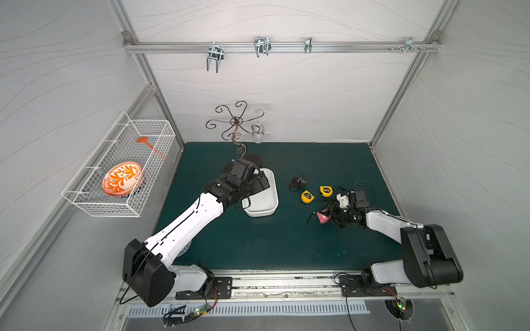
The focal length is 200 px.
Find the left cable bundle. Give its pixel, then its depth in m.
(172, 317), 0.687 m
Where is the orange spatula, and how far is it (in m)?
(143, 139), 0.800 m
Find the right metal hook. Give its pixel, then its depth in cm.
(409, 40), 78.0 cm
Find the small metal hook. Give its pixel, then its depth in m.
(308, 45), 0.800 m
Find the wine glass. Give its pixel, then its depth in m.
(259, 134), 0.981 m
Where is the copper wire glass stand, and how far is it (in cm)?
(237, 122), 88.3 cm
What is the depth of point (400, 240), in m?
0.522
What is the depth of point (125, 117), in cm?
75.8
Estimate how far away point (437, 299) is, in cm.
73.5
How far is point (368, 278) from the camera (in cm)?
66.6
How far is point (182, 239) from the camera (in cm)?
44.2
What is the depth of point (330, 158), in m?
1.185
